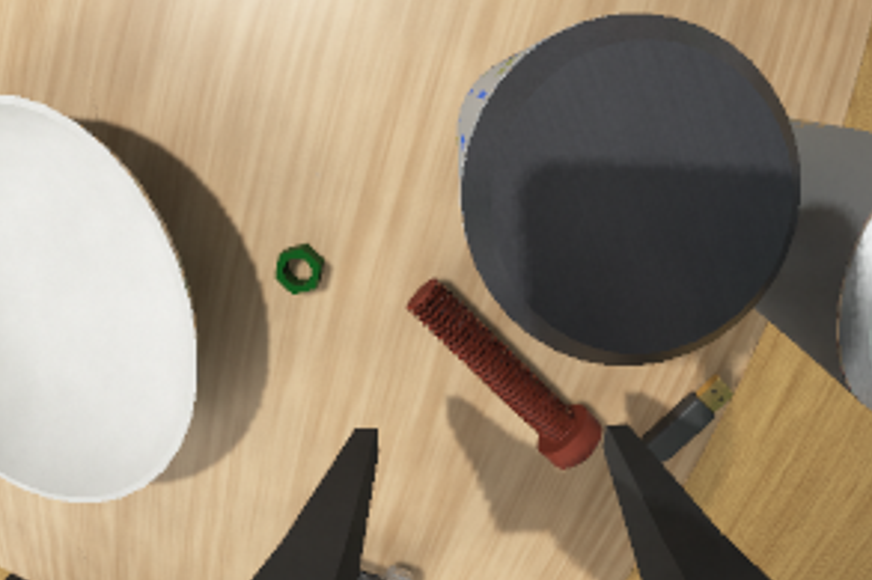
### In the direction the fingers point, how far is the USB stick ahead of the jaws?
Roughly 5.7 cm ahead of the tips.

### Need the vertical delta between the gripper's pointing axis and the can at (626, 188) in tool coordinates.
8.3 cm up.

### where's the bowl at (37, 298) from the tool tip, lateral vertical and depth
Shift 19.4 cm left, 1.6 cm up and 6.3 cm forward.

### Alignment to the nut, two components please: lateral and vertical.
Jog 7.2 cm left and 2.7 cm up.

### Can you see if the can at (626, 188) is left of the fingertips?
No.

